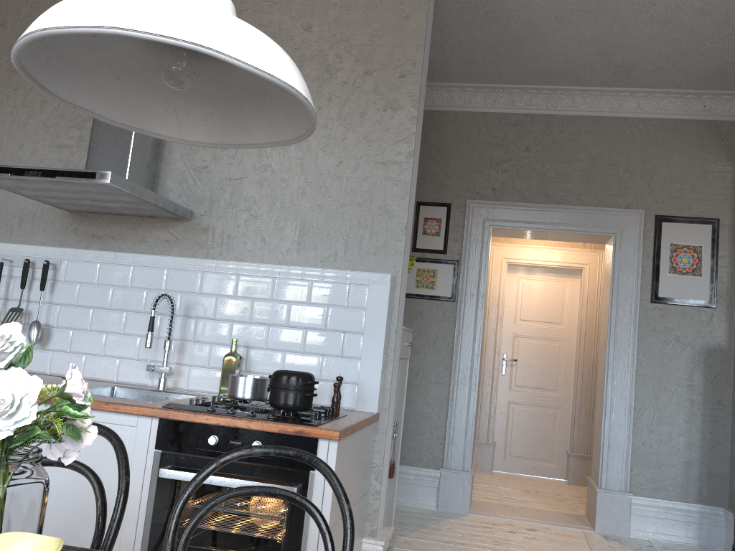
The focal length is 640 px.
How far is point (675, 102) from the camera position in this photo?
4.89 metres

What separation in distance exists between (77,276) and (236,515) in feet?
5.62

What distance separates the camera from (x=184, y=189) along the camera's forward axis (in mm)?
3326

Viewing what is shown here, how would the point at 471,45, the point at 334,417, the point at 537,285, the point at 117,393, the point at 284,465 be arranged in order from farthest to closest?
the point at 537,285
the point at 471,45
the point at 117,393
the point at 334,417
the point at 284,465

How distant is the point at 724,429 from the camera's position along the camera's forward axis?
15.0 ft

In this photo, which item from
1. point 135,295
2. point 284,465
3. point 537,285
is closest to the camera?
point 284,465

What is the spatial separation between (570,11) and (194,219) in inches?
101

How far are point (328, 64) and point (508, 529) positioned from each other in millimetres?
3284

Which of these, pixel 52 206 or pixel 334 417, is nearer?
pixel 334 417

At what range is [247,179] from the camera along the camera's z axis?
328cm

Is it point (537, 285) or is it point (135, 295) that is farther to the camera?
point (537, 285)

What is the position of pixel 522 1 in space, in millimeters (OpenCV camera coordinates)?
(764, -1645, 3818)

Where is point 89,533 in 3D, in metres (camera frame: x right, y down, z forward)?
(-1.15, 0.97, 2.39)

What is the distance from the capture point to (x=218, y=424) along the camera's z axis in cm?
233

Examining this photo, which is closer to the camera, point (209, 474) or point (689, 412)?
point (209, 474)

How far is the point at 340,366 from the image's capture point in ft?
9.93

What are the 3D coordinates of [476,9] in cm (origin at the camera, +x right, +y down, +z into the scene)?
(51, -165, 395)

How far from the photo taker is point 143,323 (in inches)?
127

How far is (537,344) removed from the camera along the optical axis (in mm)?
6782

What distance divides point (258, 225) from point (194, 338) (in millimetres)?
650

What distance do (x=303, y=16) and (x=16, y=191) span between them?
166 centimetres

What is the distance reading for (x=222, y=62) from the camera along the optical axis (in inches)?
36.8

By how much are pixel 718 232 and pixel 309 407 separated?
12.0 ft
